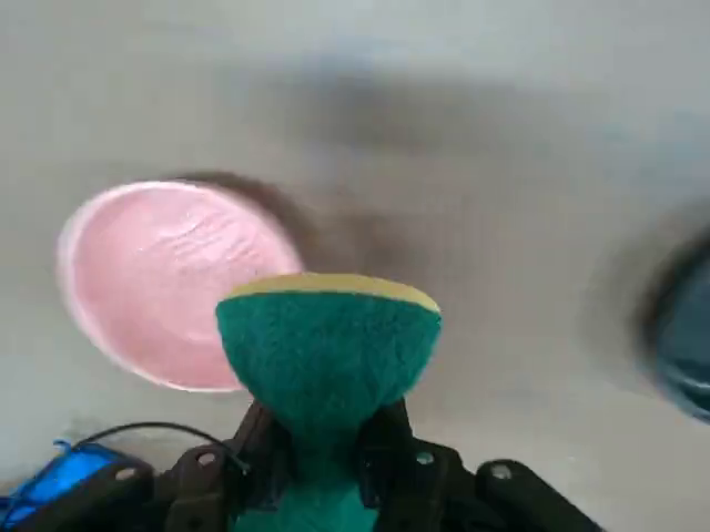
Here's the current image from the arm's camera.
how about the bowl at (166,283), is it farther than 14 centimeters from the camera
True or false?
true
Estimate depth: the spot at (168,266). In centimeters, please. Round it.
27 centimeters
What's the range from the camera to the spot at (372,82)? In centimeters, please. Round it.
23 centimeters
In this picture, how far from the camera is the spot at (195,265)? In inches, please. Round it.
10 inches
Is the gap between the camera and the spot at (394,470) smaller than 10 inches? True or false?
true
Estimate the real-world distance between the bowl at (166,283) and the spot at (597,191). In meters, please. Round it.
0.27 meters
